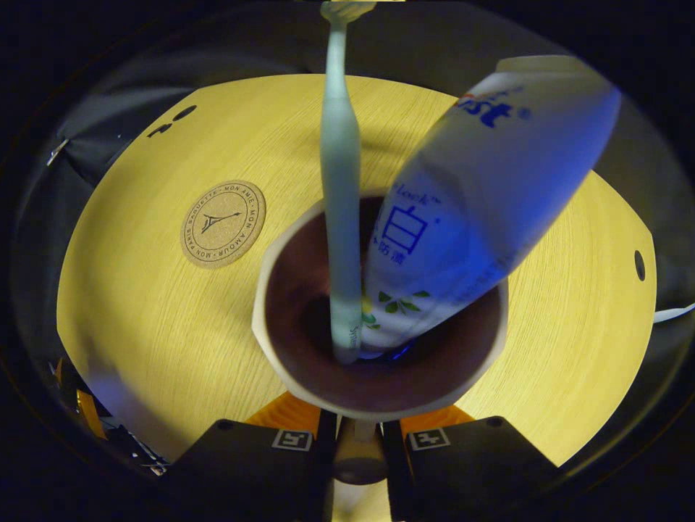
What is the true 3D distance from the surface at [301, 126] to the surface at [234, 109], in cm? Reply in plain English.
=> The estimated distance from the surface at [234, 109] to the surface at [301, 126] is 14.7 cm.
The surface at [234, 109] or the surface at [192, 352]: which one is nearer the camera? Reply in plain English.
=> Checking the surface at [234, 109] against the surface at [192, 352], the one with less depth is the surface at [192, 352].
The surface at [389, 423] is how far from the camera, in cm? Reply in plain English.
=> Measured from the camera, the surface at [389, 423] is 7.1 cm away.
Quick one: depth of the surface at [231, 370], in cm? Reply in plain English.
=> Measured from the camera, the surface at [231, 370] is 15.0 cm away.
